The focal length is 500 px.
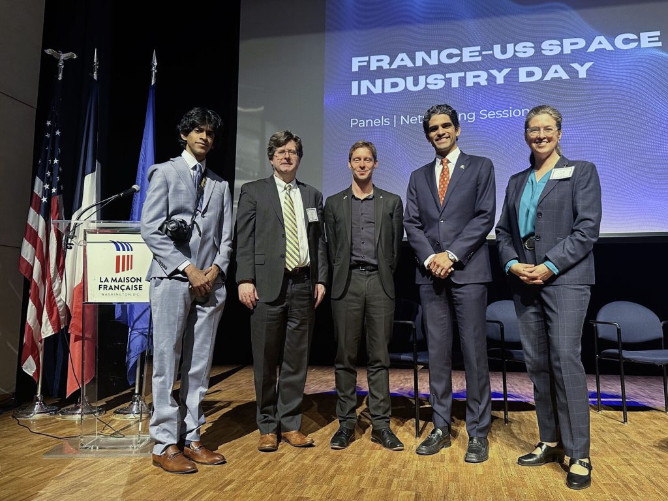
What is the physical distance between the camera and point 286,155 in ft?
9.49

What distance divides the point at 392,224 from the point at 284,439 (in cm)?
140

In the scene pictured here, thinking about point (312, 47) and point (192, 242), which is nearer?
point (192, 242)

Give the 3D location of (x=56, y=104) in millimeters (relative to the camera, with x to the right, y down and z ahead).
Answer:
(-2228, -1170, 4023)

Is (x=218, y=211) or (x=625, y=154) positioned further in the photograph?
(x=625, y=154)

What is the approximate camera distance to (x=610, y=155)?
168 inches

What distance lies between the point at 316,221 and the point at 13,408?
2.87 meters

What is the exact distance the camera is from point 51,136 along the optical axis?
160 inches

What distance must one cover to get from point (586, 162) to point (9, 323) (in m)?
4.37

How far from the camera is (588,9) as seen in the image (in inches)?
174

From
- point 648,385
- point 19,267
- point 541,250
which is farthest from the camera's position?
point 648,385

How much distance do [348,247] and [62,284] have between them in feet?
7.84

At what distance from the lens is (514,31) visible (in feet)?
14.9

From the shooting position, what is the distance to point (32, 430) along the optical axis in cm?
318

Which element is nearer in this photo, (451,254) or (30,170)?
(451,254)

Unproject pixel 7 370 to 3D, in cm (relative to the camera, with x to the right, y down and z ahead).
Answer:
(-265, 97, 407)

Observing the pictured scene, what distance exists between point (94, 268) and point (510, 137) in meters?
3.54

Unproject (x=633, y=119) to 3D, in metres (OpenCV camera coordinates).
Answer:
(2.54, -1.11, 4.26)

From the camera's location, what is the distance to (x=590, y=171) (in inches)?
97.2

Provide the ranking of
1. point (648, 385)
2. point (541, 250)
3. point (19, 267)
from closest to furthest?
point (541, 250), point (19, 267), point (648, 385)

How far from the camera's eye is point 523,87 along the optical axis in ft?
14.6

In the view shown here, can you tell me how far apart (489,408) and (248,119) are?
3737mm

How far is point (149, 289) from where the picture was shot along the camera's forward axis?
2.73 metres
